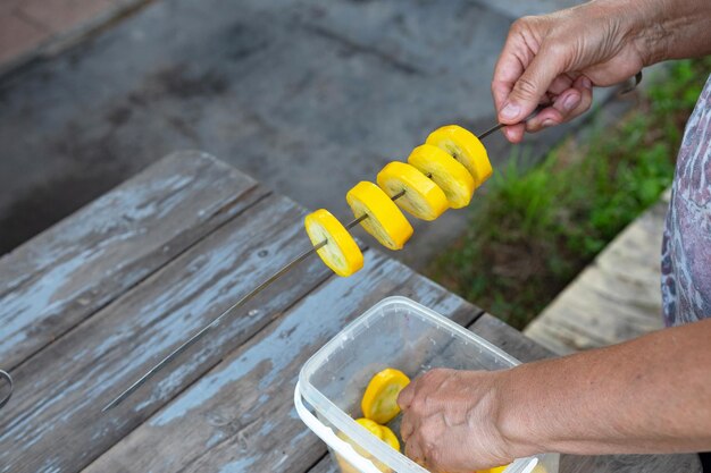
The metal skewer located at (244, 301) is at a depth of 88.8 centimeters.
The real-world length of the yellow squash slice located at (413, 191) comes to approximately 5.2 centimeters.
